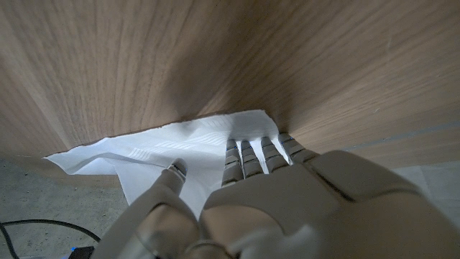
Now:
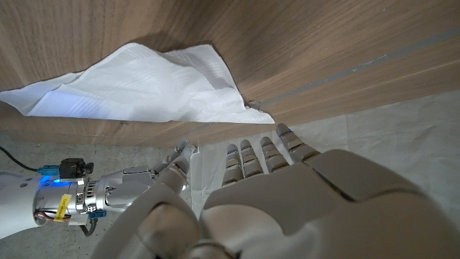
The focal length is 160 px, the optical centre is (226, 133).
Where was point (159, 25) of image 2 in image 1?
[212, 89]
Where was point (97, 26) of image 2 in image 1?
[141, 94]
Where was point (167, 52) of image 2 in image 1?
[215, 114]
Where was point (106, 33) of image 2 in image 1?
[150, 100]
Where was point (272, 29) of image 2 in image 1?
[361, 83]
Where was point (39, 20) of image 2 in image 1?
[82, 93]
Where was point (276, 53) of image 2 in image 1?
[354, 109]
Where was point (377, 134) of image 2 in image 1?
out of view
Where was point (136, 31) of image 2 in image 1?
[183, 96]
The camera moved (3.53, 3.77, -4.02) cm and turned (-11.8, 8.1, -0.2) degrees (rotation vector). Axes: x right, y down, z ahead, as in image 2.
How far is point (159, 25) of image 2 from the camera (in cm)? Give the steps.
In image 1: (212, 89)
Lens distortion: small, but non-square pixels can throw off triangulation
Depth by eye: about 14.8 cm
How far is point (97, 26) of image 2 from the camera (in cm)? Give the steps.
In image 1: (141, 94)
Lens distortion: small, but non-square pixels can throw off triangulation
Depth by eye: about 14.6 cm
